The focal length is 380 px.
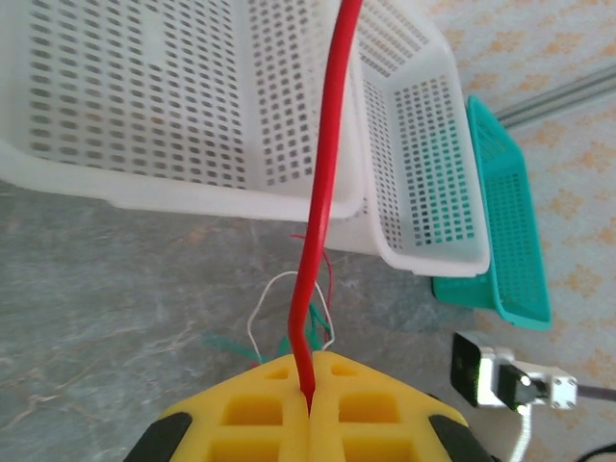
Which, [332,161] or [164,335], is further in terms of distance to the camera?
[164,335]

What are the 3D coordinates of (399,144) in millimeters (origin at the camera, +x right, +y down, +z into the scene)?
(147, -133, 577)

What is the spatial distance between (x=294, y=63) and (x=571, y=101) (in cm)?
60.1

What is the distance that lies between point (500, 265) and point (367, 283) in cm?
38.1

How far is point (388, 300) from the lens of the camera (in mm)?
496

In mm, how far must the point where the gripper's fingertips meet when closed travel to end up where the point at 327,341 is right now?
319

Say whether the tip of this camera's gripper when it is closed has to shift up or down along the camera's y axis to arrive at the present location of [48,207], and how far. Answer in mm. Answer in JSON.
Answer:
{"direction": "up", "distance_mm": 51}

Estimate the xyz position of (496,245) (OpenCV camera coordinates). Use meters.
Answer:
(0.372, 0.027, 0.726)

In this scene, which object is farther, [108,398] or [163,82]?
[163,82]

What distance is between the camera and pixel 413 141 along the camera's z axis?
572 mm

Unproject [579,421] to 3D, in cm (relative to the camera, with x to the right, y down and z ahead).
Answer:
(45.7, 31.2, 62.0)

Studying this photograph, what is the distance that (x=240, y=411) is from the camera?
0.238 ft

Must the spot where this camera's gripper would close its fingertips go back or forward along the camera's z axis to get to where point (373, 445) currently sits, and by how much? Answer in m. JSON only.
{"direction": "back", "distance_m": 0.034}

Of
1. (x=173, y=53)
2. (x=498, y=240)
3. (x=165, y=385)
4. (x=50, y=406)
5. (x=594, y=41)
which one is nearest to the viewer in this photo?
(x=50, y=406)

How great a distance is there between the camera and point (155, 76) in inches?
12.24

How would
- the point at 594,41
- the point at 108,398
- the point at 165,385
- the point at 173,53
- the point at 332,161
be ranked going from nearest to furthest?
1. the point at 332,161
2. the point at 108,398
3. the point at 165,385
4. the point at 173,53
5. the point at 594,41

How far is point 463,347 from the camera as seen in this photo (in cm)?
26.4

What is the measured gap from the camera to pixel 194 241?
0.315 metres

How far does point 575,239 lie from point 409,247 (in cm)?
35.5

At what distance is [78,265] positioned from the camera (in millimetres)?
250

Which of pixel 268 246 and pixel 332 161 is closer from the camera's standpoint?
pixel 332 161

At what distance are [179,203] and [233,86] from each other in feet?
0.716

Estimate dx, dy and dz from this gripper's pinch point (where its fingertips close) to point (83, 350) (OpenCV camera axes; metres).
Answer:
(-0.143, 0.042, 0.148)

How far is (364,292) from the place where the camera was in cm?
46.4

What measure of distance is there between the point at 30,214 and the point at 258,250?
0.182 metres

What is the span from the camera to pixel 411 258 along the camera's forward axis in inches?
13.77

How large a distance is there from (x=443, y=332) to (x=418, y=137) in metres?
0.301
